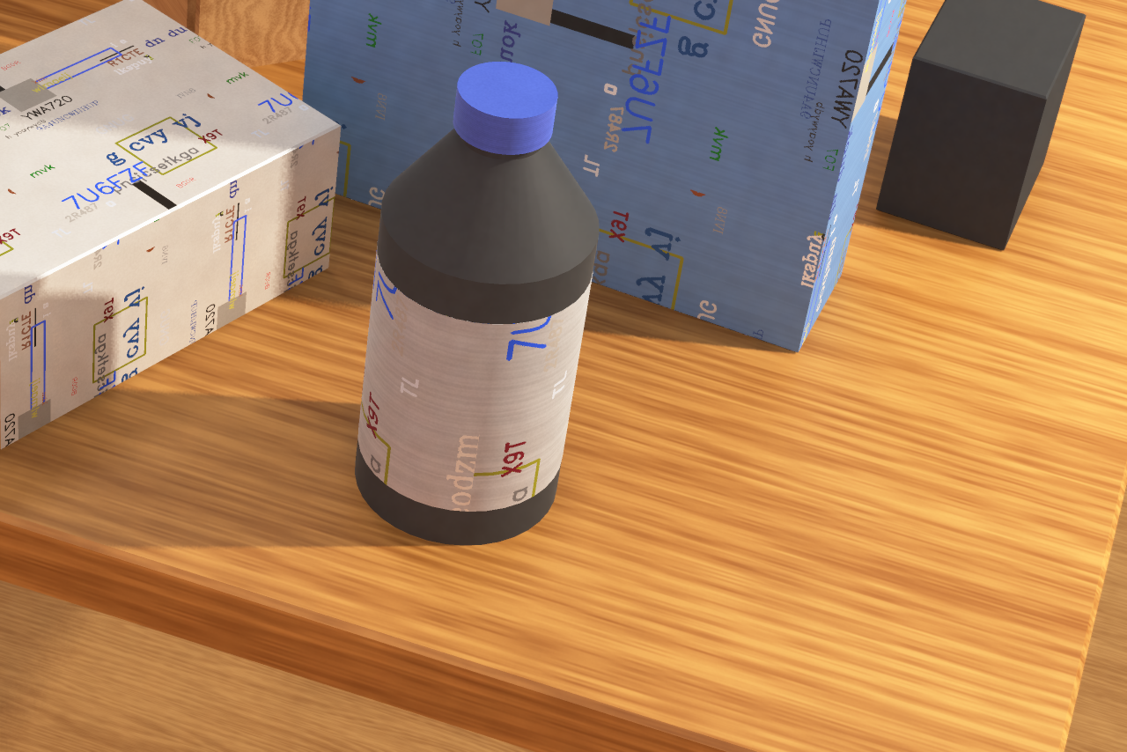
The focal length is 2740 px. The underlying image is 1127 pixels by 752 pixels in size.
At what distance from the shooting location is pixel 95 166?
911 mm

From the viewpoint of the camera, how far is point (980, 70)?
1.01 metres

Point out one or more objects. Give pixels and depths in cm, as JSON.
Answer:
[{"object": "bottle", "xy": [476, 320], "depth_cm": 82.7}]

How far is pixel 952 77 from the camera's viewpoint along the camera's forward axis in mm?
1014

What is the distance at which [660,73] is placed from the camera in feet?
3.08

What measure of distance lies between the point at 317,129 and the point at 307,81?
0.06m

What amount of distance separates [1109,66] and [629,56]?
0.31 m

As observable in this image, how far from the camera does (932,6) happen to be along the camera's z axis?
1.18 meters

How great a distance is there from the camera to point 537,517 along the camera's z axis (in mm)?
896

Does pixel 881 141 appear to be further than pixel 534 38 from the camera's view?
Yes

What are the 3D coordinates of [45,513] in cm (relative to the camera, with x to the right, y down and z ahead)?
(-16.5, 4.4, 87.3)

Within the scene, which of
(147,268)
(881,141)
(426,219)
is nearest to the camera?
(426,219)

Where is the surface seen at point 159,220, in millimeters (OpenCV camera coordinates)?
(-132, -51, 896)

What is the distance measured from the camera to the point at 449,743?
1.97 meters

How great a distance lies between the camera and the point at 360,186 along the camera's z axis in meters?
1.02

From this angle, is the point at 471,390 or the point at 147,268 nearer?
the point at 471,390

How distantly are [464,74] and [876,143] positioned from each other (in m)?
0.32

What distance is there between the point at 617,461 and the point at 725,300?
0.291ft
